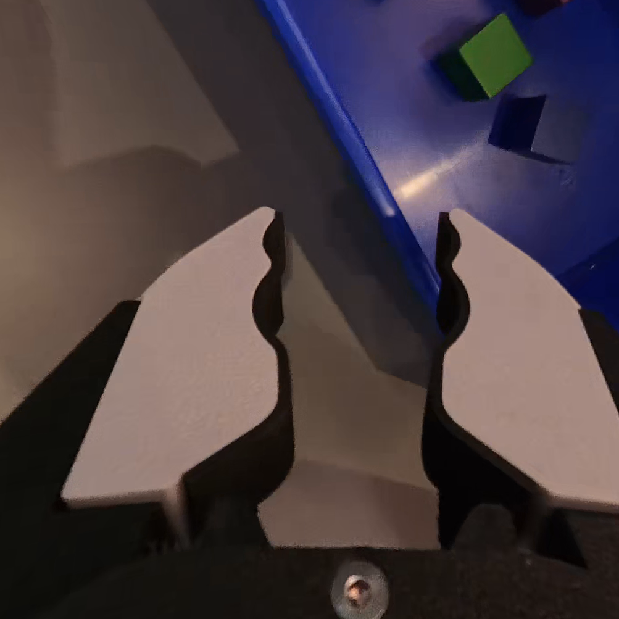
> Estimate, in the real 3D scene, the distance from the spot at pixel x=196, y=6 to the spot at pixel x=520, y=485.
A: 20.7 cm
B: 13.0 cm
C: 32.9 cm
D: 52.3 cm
A
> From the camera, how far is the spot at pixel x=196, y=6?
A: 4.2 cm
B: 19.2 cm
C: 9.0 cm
B
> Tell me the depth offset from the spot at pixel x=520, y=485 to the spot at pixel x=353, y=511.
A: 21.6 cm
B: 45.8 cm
A
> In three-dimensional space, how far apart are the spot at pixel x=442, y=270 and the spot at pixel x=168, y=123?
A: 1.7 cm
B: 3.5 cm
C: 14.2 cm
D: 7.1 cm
C
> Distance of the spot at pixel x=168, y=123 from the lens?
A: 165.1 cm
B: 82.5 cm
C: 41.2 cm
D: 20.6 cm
D
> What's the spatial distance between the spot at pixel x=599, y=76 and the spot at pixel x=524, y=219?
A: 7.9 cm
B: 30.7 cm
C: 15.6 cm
A
